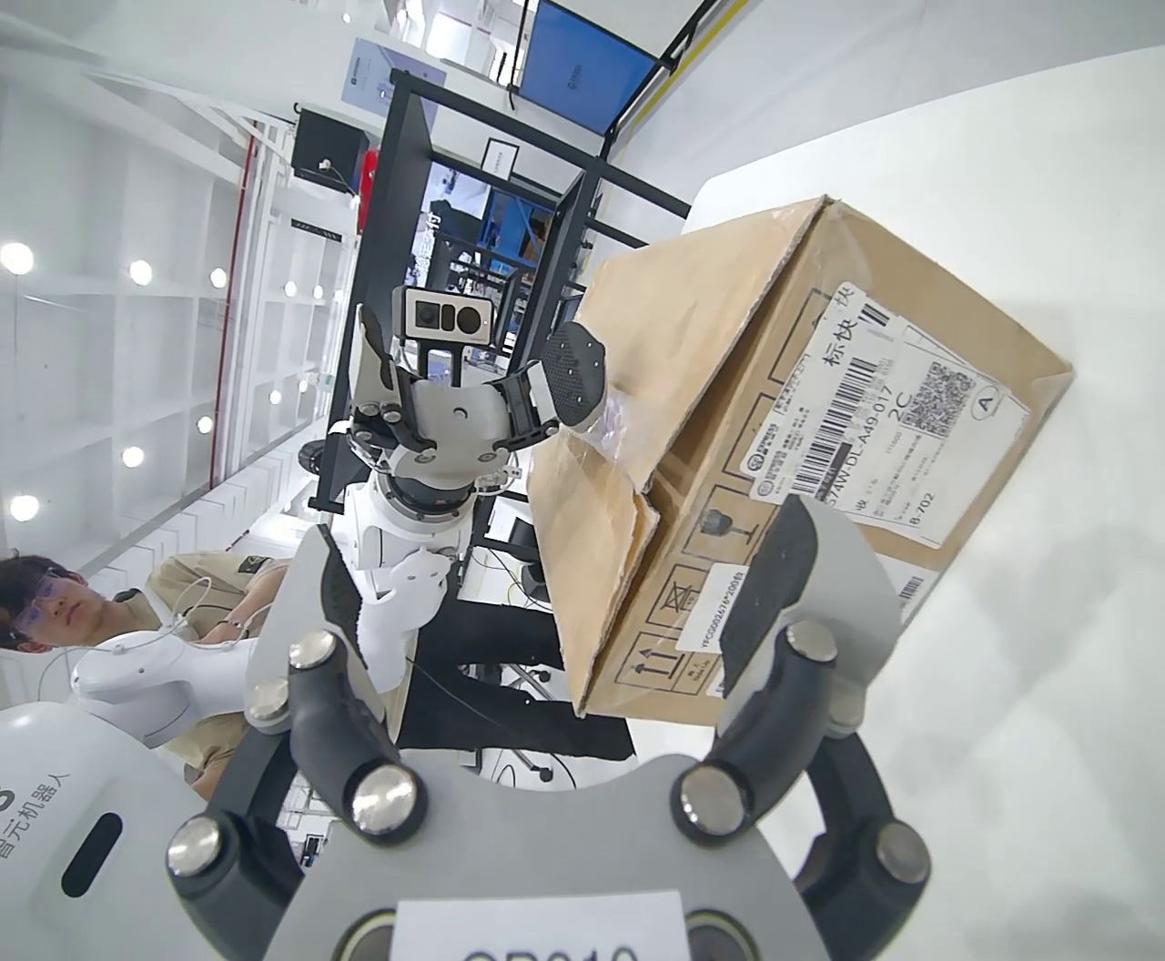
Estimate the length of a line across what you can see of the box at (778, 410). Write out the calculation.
Actual span ~ 24.5 cm
Endpoints: (576, 708), (896, 238)
Apparent span = sqrt((896 - 576)**2 + (708 - 238)**2) = 569 px
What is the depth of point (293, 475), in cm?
538.0
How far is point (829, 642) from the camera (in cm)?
7.0
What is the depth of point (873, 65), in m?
1.173
